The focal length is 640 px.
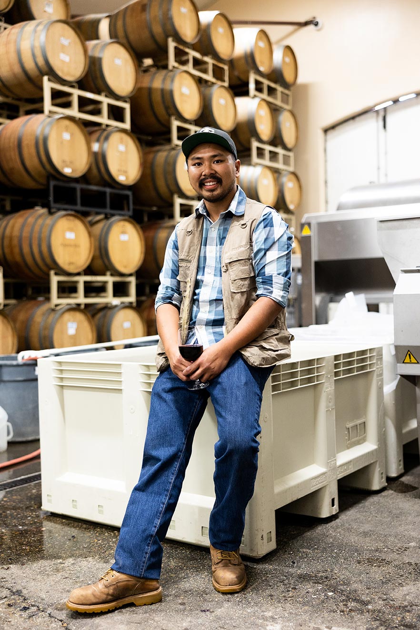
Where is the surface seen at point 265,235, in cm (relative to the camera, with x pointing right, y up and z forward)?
(19, 27, 217)

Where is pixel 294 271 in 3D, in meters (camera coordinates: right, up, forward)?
(0.93, 0.48, 7.10)

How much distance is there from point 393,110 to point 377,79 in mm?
526

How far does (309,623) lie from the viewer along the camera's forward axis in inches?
71.9

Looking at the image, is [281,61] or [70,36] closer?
[70,36]

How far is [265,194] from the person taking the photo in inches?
318

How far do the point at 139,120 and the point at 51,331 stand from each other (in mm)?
2744

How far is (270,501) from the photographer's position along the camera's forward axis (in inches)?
91.6

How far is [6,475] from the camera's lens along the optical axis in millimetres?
3576

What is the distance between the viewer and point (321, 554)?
2.34m

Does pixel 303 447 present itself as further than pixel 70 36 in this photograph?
No

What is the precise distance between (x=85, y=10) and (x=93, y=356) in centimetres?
774

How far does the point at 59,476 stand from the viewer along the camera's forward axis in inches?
111

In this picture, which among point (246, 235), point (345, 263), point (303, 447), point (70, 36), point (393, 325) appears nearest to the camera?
point (246, 235)

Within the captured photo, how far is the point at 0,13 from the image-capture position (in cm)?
576

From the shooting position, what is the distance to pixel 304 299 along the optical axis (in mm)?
4691

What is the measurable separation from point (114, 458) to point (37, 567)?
547 millimetres

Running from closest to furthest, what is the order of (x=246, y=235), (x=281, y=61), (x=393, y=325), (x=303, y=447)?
(x=246, y=235)
(x=303, y=447)
(x=393, y=325)
(x=281, y=61)

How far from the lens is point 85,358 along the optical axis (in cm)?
287

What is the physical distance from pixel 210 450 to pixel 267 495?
26 centimetres

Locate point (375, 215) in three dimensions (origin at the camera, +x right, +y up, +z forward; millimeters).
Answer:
(1116, 673, 4344)

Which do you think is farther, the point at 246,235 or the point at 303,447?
the point at 303,447

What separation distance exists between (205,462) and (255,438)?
0.32 metres
